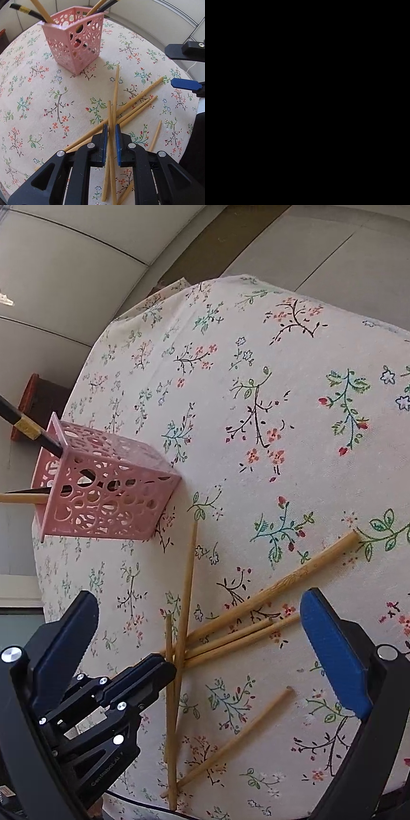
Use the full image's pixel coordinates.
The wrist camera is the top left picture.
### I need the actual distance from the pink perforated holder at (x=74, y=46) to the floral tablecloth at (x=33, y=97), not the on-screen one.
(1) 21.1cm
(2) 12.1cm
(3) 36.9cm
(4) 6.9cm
(2) 12.1cm

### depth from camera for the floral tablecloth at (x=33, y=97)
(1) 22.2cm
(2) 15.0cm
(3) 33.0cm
(2) 15.0cm

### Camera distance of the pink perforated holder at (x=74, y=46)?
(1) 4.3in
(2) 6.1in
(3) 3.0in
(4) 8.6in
(1) 4.3in

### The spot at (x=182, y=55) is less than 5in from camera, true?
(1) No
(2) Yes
(2) Yes

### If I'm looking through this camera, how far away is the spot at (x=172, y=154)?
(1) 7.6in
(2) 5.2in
(2) 5.2in

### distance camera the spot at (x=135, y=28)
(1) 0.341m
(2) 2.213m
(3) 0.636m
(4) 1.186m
(3) 0.636m

